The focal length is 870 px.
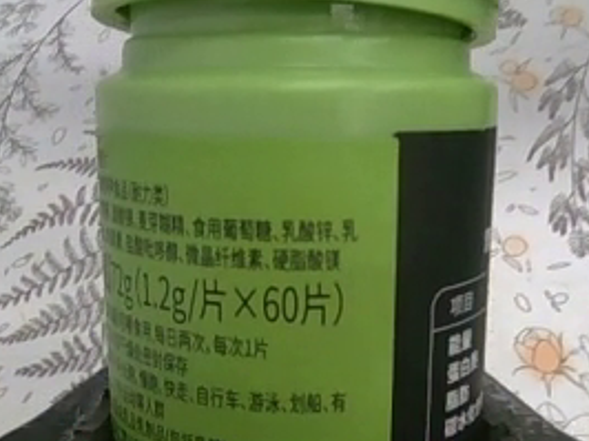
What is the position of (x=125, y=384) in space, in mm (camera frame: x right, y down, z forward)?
(-20, 19, 102)

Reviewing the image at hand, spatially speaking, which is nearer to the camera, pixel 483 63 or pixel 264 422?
pixel 264 422

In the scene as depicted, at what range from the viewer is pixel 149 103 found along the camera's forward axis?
0.299 feet

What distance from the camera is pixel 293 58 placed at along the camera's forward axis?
87mm

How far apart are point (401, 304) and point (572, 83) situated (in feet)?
1.058

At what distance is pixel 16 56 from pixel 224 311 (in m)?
0.389

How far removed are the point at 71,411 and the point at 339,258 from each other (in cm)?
4.7

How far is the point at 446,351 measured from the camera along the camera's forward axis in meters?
0.096

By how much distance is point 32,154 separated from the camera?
401 millimetres

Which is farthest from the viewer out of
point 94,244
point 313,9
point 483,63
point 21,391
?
point 483,63

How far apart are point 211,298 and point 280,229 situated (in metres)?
0.011

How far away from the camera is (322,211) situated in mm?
87

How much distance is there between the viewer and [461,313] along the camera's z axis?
97 millimetres

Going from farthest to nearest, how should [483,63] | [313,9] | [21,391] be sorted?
[483,63]
[21,391]
[313,9]

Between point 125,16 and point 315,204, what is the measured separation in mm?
32

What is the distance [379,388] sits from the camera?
0.092m

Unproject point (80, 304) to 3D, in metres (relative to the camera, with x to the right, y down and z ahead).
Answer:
(-0.086, 0.034, 0.349)

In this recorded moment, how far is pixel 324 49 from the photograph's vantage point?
0.087m

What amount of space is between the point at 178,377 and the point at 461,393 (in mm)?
33

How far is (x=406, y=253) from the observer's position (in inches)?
3.57

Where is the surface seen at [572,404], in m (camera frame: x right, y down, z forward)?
(0.097, 0.065, 0.298)

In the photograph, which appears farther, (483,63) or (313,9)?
(483,63)

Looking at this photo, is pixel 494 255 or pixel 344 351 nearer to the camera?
pixel 344 351
